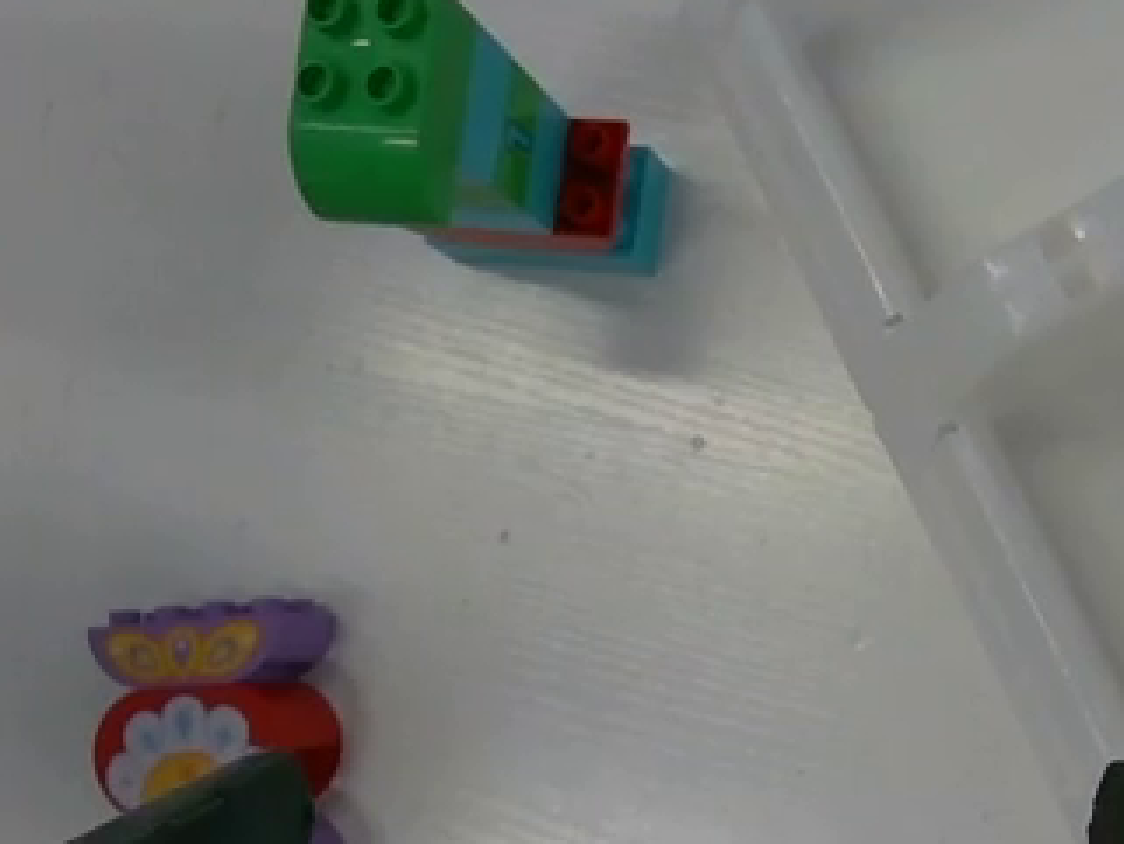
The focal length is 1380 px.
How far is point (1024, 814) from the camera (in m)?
0.367
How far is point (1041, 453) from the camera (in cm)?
36.4
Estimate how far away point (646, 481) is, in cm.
39.3
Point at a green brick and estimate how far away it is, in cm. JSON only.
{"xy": [383, 64], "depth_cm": 28.4}
